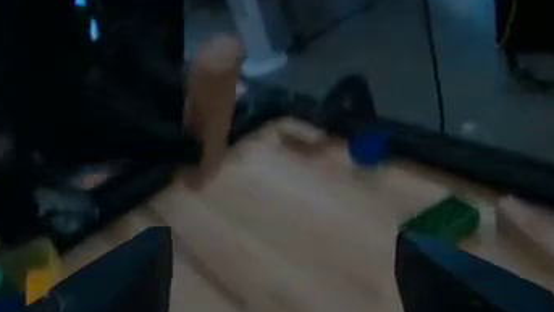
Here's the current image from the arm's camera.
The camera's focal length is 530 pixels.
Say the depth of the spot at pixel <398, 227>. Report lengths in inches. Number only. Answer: 19.7
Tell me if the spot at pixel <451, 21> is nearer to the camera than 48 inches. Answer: No.
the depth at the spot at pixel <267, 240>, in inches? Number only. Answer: 21.0
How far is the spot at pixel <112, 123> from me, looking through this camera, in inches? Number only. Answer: 9.4
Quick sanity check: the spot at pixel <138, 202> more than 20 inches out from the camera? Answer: Yes.
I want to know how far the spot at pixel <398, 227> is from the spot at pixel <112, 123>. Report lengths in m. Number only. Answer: 0.333
